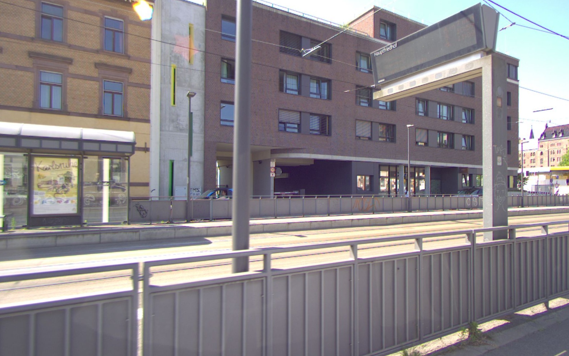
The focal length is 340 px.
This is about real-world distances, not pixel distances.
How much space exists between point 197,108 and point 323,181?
566 inches

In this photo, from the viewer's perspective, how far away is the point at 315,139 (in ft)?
89.8

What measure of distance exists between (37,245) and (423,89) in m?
9.66

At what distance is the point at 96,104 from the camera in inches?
791

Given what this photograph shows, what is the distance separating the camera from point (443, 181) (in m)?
37.7

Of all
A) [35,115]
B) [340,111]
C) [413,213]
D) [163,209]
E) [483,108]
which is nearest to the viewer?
[483,108]

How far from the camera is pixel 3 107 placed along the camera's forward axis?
18.0 m

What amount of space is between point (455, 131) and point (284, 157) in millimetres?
19209

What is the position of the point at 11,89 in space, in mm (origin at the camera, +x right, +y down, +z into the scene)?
(-14346, -4490, 18244)

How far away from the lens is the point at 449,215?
17.1 m

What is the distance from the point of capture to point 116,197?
20.5 metres

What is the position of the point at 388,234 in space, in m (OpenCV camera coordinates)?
(3.40, 1.78, 10.98)

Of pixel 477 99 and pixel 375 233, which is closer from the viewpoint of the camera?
pixel 477 99

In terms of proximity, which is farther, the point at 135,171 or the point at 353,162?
the point at 353,162

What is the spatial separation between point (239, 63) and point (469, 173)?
41612 mm

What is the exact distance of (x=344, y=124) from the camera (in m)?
28.8

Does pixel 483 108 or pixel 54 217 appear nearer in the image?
pixel 483 108

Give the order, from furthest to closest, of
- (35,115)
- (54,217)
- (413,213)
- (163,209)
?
1. (35,115)
2. (413,213)
3. (163,209)
4. (54,217)

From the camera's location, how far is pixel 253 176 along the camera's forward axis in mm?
30791

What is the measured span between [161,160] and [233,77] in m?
21.2

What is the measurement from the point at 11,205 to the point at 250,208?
13.4 metres

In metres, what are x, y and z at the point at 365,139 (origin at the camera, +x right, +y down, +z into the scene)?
(7.22, -3.30, 30.02)

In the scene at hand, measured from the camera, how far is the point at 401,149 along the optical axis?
3221cm
